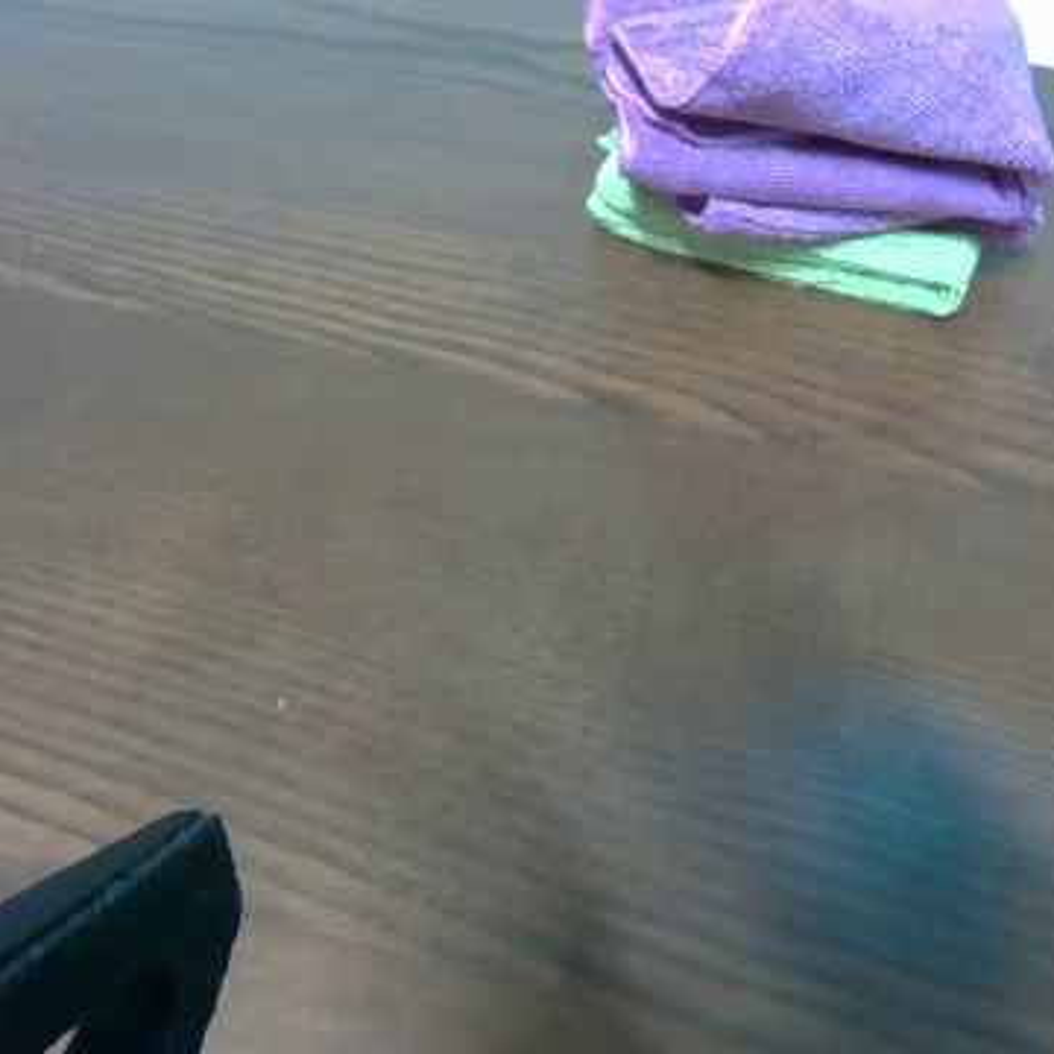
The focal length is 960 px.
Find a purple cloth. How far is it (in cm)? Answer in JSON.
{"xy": [832, 118], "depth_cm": 30.4}
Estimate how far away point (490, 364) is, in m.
0.331
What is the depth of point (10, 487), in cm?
28.1
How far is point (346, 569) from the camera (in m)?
0.269
